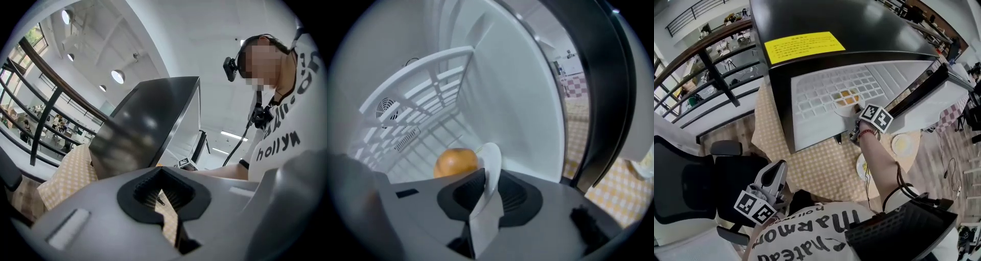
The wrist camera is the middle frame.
(1) How far is the spot at pixel (549, 176) from me, looking through this camera?
Options: 7.5 centimetres | 14.2 centimetres
Solution: 7.5 centimetres
(2) I need the actual distance from the spot at pixel (546, 88) to the spot at pixel (549, 176), not the on-screen one.
Options: 14.7 centimetres | 10.1 centimetres
Solution: 10.1 centimetres
(3) Assess if the spot at pixel (431, 153) is at a larger distance from the camera than the spot at pixel (542, 74).
Options: No | Yes
Solution: Yes
(4) So how far is the spot at pixel (470, 141) from the spot at pixel (441, 116)?
Options: 10.7 centimetres | 2.5 centimetres | 5.2 centimetres
Solution: 10.7 centimetres
(5) Distance of the spot at pixel (457, 108) from the lens?
Options: 10.5 centimetres | 19.5 centimetres
Solution: 19.5 centimetres
(6) How far is the spot at pixel (441, 116) from me, looking through this camera?
Options: 18.0 centimetres | 35.7 centimetres
Solution: 18.0 centimetres
(7) In three-dimensional space, how far apart are the spot at pixel (457, 108) and the spot at pixel (542, 74)?
Options: 8.0 centimetres | 12.8 centimetres | 20.4 centimetres
Solution: 20.4 centimetres
